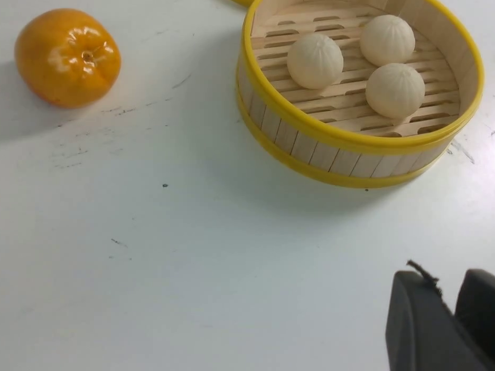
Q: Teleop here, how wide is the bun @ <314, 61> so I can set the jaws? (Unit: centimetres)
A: Roughly 4.8 centimetres
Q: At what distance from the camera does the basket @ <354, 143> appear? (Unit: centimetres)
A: Roughly 36.3 centimetres
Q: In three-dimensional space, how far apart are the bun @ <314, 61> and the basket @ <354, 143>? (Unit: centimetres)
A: Roughly 8.9 centimetres
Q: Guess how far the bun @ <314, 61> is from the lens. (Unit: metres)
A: Roughly 0.405 metres
